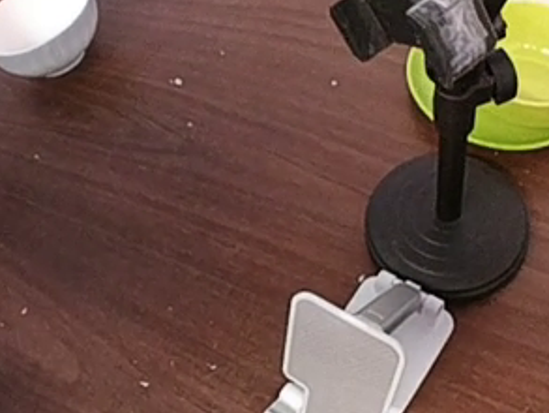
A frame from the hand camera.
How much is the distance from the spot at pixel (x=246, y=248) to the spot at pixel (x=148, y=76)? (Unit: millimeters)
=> Best guess: 213 mm.
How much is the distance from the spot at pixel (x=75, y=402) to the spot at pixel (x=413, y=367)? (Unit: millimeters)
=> Best guess: 225 mm.
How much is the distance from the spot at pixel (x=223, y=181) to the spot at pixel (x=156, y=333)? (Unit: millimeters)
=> Best guess: 128 mm.
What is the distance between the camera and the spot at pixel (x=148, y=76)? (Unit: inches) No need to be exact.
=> Approximately 22 in.
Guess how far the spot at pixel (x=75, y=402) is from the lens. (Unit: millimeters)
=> Around 404 mm.
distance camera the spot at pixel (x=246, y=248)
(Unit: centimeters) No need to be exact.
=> It's about 45 cm away.
